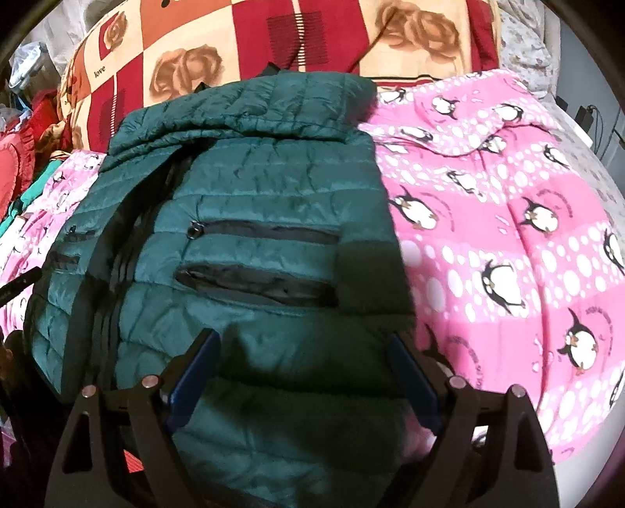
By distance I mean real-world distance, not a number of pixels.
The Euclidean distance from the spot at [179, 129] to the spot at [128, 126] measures 5.7 inches.
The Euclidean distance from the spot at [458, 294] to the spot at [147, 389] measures 7.8 inches.
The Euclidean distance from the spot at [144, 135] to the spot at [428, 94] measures 17.4 inches.
